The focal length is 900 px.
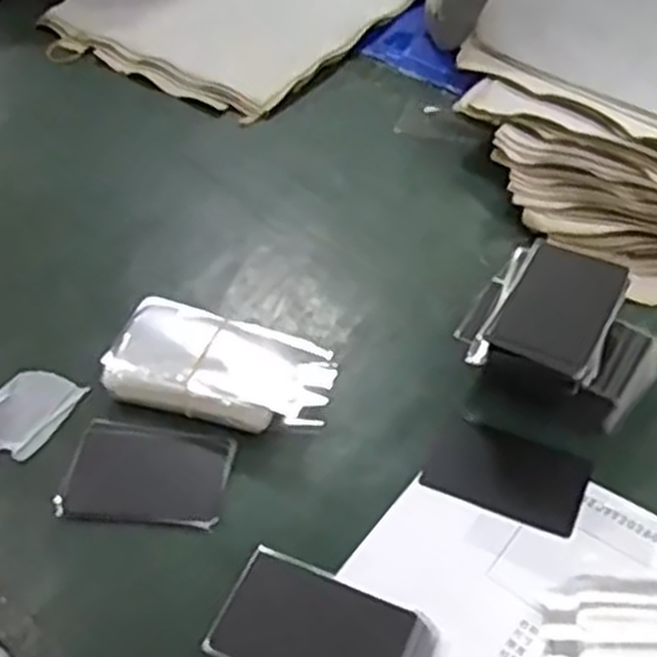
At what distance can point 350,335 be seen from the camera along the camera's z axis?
1.849 ft

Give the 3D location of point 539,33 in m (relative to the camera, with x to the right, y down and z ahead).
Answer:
(0.162, -0.227, 0.691)

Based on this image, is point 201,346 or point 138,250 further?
point 138,250

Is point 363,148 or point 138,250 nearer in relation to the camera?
point 138,250

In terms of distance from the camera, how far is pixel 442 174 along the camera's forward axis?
2.233 feet

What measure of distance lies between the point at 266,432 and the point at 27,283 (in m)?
0.213

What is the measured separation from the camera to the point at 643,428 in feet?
1.658

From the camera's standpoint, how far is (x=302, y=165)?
680 millimetres

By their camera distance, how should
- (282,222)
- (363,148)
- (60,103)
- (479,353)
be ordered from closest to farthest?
(479,353) → (282,222) → (363,148) → (60,103)

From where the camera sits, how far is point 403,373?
53.9 centimetres

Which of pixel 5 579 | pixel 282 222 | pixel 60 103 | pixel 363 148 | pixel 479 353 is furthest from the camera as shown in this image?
pixel 60 103

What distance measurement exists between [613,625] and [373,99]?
1.590 feet

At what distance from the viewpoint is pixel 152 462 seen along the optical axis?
50.1 cm

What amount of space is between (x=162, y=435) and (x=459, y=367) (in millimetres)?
179

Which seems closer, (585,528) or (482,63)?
(585,528)

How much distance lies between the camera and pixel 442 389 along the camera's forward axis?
0.529 metres

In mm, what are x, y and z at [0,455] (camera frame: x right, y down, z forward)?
(-187, 72, 510)

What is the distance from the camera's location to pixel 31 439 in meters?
0.520

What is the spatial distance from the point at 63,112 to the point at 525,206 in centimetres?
39.6

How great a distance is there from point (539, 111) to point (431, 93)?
132 millimetres

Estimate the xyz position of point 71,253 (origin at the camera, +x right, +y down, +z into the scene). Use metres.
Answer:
(-0.180, -0.053, 0.625)

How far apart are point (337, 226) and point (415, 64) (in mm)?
245

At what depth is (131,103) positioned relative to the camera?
762mm
